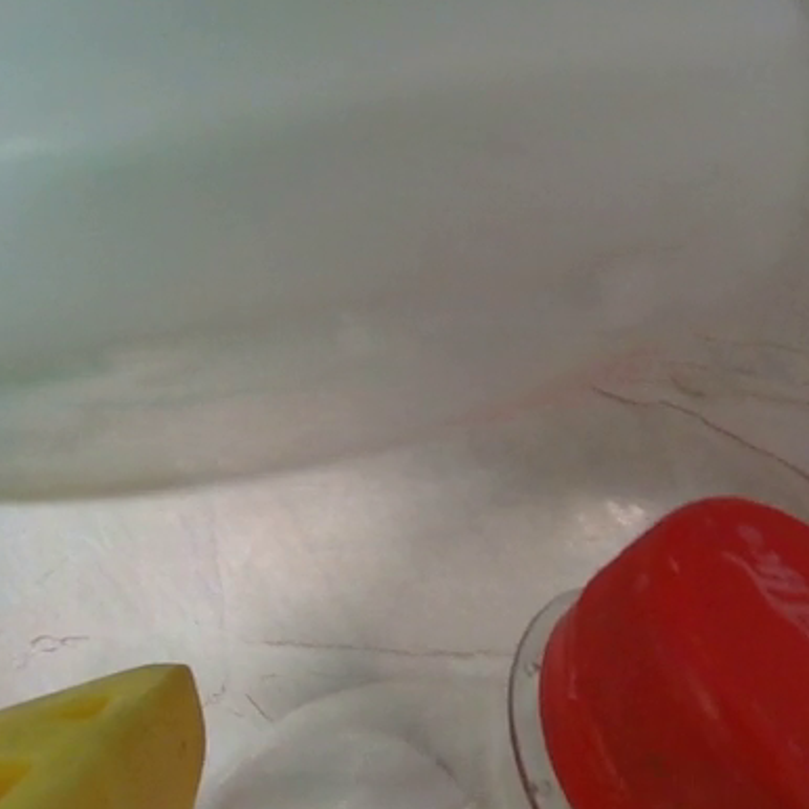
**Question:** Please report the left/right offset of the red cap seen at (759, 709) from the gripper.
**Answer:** 1.9 cm right, roughly.

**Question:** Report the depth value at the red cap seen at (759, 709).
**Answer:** 5.8 cm, roughly.

